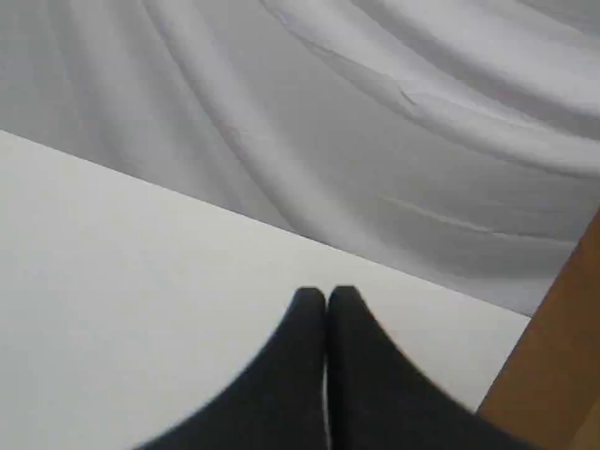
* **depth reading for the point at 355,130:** 47 in
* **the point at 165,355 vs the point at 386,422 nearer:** The point at 386,422
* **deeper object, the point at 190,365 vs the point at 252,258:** The point at 252,258
